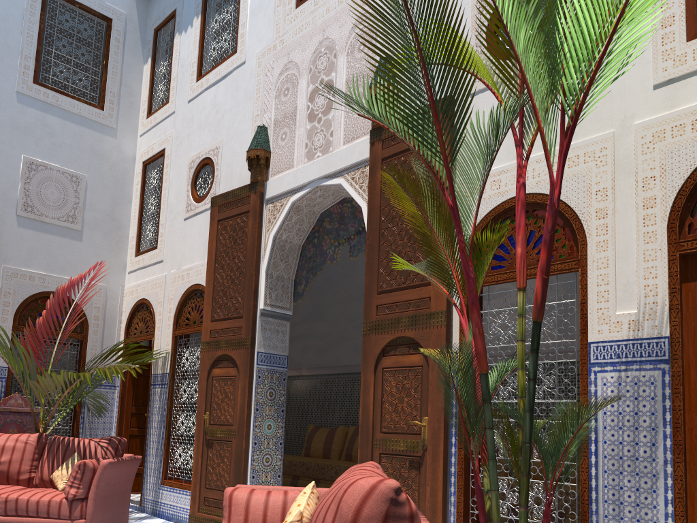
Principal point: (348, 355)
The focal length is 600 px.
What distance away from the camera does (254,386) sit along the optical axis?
4119mm

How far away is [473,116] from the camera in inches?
120

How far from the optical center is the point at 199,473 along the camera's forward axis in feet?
14.2

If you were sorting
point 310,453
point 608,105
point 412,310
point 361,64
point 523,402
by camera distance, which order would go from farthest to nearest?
1. point 310,453
2. point 361,64
3. point 412,310
4. point 608,105
5. point 523,402

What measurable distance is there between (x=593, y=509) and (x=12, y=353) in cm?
428

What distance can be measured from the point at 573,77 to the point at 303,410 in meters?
5.92

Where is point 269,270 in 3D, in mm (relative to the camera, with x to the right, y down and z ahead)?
(-556, -606, 4214)

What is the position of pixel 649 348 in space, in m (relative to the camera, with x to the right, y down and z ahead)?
(1.16, -0.03, 2.30)

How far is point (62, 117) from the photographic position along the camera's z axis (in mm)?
5555

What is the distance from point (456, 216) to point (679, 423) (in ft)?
3.82

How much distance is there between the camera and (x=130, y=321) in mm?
5744

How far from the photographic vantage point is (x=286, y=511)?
2281 mm

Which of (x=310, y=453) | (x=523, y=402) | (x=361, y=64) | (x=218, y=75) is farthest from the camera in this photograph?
(x=310, y=453)

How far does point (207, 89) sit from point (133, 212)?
4.95 ft

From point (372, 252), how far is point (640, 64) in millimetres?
1529

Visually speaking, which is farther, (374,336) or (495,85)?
(374,336)

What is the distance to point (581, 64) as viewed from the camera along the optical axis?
1.66 metres

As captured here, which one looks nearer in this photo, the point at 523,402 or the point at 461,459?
the point at 523,402

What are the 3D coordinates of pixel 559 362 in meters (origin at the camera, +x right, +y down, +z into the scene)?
(1.77, 0.06, 5.00)

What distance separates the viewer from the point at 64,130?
18.2ft

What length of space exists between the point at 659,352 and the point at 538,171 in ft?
3.27

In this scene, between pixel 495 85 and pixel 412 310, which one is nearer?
pixel 495 85

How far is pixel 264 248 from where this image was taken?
423 centimetres
